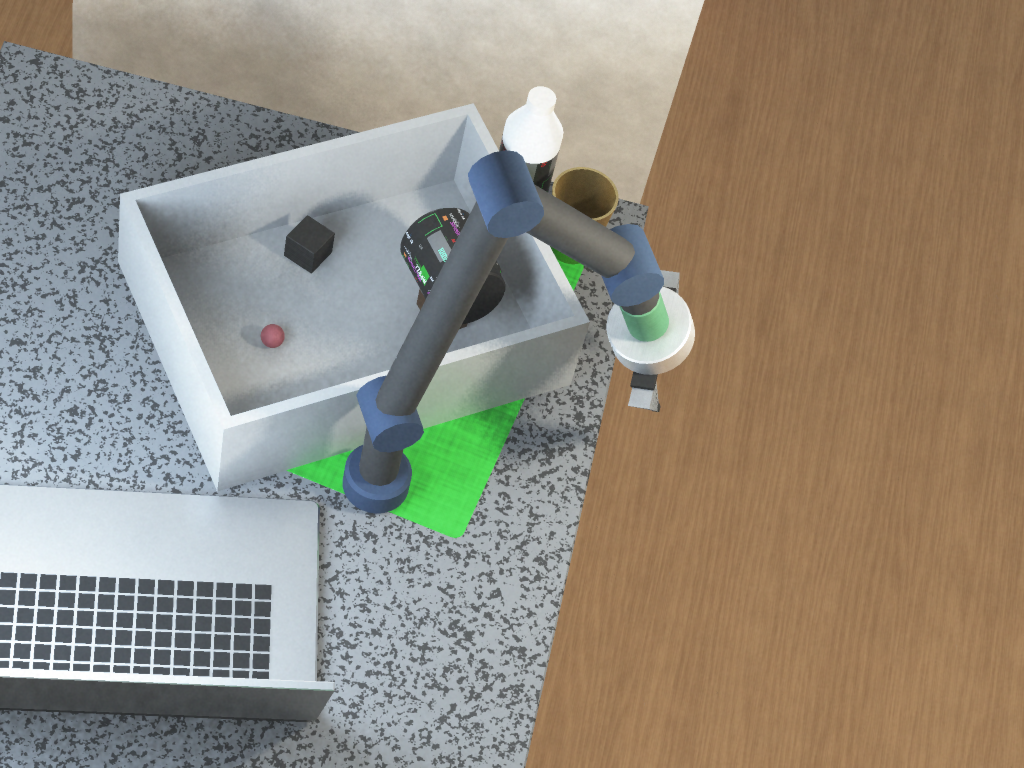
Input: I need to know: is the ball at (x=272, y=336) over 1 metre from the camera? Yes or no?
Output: Yes.
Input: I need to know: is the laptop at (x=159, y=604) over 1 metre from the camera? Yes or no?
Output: Yes.
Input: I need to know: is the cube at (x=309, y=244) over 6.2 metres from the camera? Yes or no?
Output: No.
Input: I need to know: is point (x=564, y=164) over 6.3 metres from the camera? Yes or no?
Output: No.
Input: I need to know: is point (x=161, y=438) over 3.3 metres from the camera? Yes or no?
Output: No.
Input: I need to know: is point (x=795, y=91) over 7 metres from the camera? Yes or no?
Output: No.
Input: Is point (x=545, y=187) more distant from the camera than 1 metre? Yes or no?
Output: Yes.
